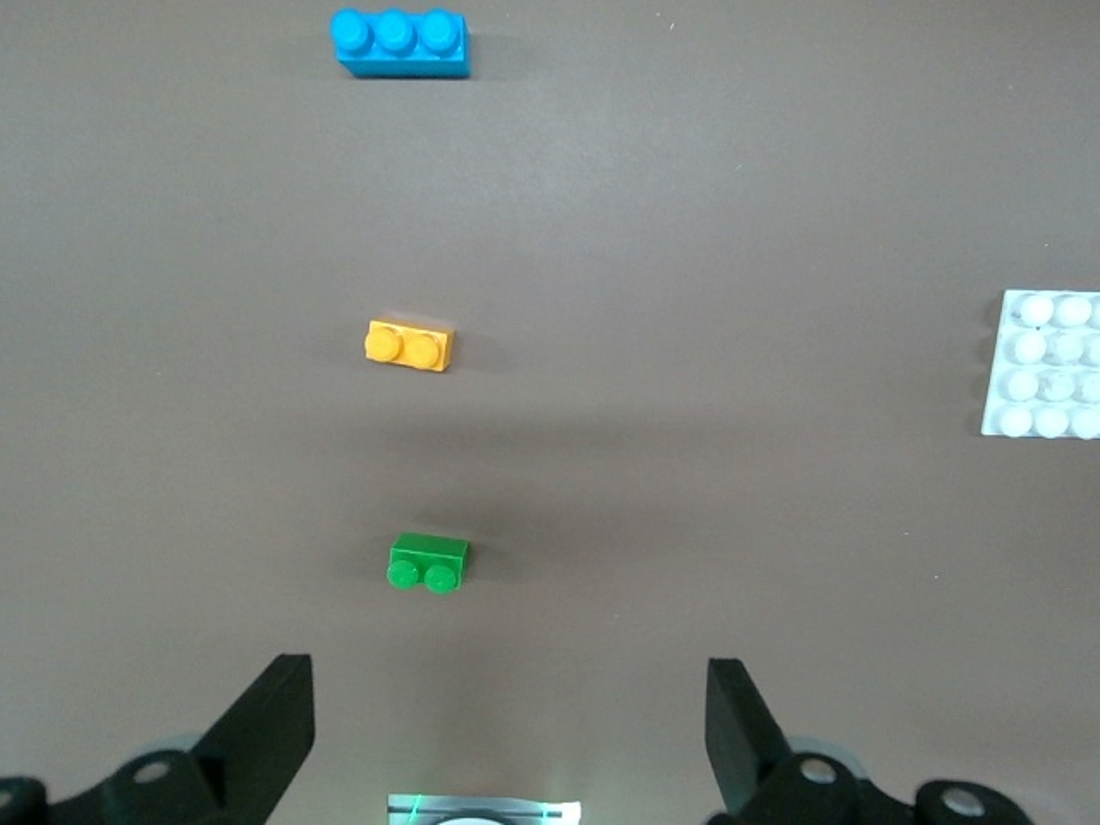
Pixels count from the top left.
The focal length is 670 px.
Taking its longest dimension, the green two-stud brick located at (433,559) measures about 6.3cm.
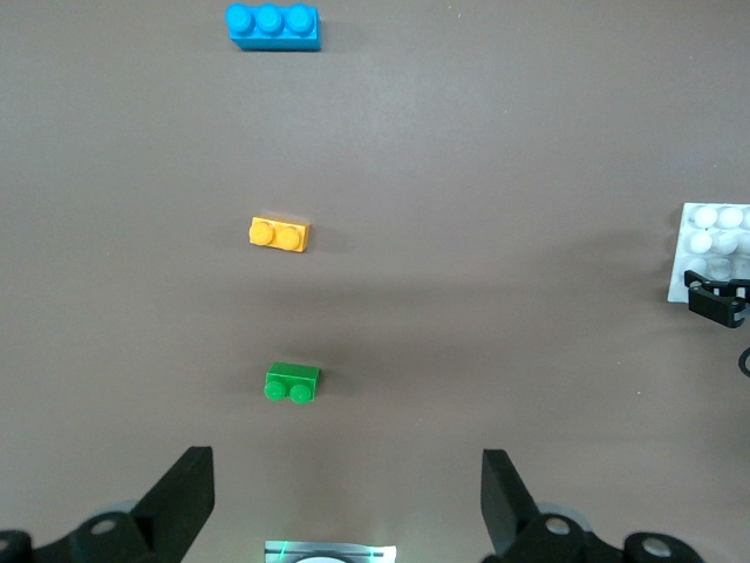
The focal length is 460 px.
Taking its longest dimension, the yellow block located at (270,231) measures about 6.8cm.
